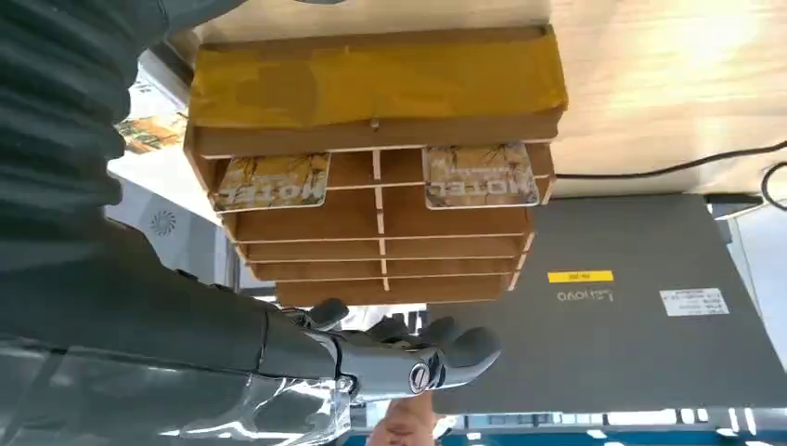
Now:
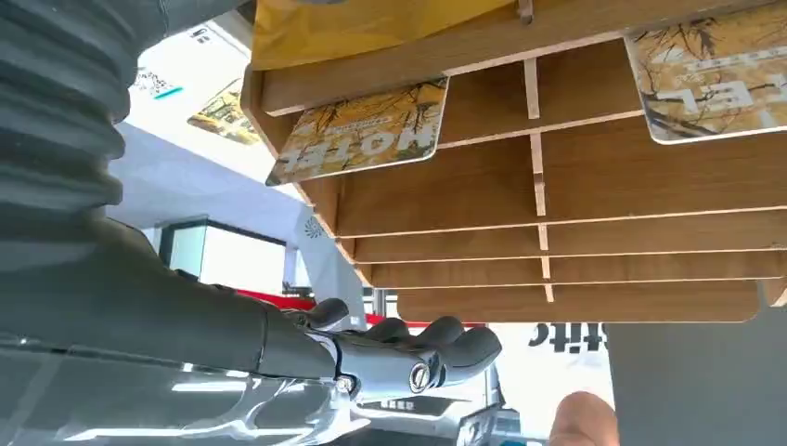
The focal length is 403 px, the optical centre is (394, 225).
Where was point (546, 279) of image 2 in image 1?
[384, 274]
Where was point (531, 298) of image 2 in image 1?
[372, 287]
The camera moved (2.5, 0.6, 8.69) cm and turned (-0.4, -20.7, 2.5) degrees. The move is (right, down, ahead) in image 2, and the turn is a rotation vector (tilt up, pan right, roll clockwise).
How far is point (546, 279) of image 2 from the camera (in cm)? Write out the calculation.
Match in image 1: (384, 274)
Lens distortion: small
Corrected for the turn = (384, 274) rotated by (0.4, 20.7, -2.5) degrees = (537, 271)
Parallax in x = 537 - 546 = -9 px, too small to triangulate
Depth by eye: about 20.6 cm
